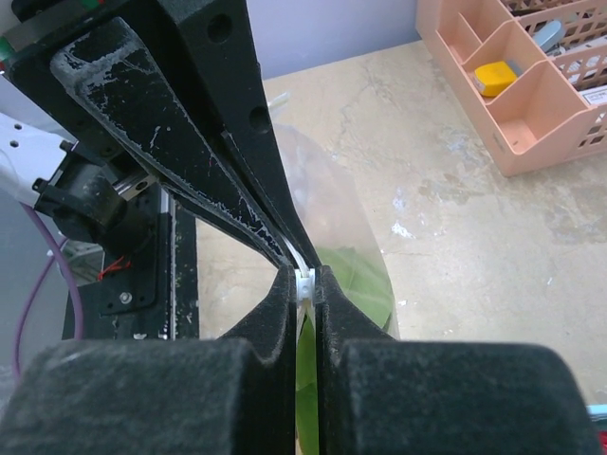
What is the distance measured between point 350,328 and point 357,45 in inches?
25.03

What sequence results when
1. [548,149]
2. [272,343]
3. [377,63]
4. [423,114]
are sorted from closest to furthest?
[272,343] < [548,149] < [423,114] < [377,63]

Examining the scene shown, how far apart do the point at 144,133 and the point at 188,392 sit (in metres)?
0.093

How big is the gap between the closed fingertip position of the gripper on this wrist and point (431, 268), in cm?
29.2

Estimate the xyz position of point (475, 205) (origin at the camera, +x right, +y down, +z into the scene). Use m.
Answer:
(0.195, -0.032, 0.436)

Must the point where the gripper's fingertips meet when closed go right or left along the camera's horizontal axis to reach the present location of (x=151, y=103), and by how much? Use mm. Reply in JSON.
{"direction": "left", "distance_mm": 43}

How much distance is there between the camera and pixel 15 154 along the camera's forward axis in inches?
12.93

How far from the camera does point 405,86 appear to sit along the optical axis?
54.6 centimetres

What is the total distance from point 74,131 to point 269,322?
0.089m

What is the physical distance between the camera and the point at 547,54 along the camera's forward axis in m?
0.470

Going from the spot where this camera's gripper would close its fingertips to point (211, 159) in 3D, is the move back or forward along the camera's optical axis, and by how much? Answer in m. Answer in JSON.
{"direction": "back", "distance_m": 0.025}

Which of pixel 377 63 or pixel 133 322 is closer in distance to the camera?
pixel 133 322

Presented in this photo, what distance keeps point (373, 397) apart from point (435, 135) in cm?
51.2

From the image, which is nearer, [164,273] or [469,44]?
[164,273]

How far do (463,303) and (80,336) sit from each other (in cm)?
42.5

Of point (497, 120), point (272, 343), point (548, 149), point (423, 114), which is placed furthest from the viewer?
point (423, 114)

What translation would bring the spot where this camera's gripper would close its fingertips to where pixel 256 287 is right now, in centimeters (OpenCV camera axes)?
(-6.0, 4.8, 28.1)

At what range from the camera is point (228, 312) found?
422 mm

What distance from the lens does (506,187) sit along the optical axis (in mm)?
440

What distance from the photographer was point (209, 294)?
0.437m

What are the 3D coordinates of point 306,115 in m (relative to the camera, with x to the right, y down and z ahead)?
(-0.004, -0.173, 0.550)

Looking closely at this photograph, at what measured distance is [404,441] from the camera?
2.9cm

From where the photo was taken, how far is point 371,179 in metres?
0.477

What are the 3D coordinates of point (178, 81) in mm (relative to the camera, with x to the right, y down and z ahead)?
(-39, -45, 110)

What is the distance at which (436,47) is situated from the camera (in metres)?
0.546

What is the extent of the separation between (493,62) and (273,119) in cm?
31.0

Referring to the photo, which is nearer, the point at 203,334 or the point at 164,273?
the point at 203,334
